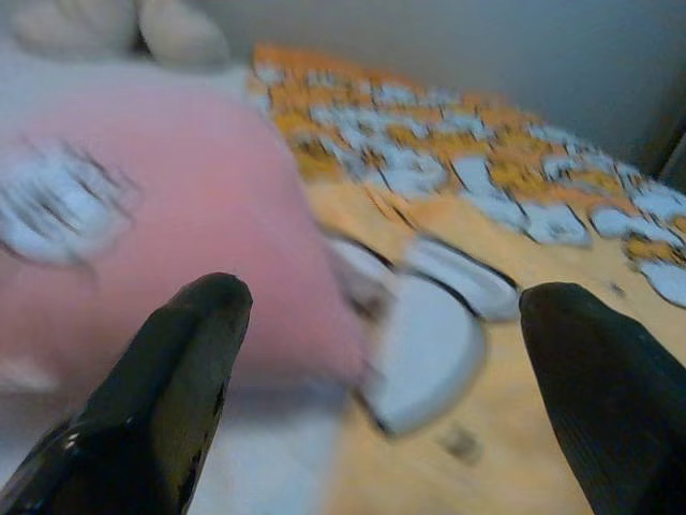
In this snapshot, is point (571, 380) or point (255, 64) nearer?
point (571, 380)

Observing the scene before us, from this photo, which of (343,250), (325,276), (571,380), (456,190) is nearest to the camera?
(571,380)

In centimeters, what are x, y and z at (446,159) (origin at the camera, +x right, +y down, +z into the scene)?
(15.6, -15.6, 67.5)

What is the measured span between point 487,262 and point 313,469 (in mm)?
190

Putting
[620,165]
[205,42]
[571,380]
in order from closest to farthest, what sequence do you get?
[571,380] < [620,165] < [205,42]

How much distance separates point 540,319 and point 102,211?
0.224 m

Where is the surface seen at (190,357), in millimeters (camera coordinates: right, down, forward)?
(-24, 15, 69)

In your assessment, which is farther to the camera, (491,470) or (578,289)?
(491,470)

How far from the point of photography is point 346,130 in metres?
0.710

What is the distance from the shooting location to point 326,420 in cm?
26.6

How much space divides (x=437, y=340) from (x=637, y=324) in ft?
0.720

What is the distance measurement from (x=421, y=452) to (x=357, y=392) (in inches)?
1.99

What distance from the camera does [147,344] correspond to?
0.067m

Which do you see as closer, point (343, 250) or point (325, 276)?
point (325, 276)

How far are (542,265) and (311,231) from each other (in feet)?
0.596

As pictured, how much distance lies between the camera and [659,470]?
6.0 cm

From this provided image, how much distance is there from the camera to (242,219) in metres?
0.259

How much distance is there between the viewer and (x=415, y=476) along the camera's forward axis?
0.248 m

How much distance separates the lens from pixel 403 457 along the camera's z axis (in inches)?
9.92

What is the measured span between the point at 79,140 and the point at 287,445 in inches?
8.73

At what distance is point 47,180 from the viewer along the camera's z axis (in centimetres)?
23.5

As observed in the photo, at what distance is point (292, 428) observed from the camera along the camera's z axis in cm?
26.9

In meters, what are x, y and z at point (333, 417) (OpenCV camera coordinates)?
(-0.007, 0.095, 0.265)
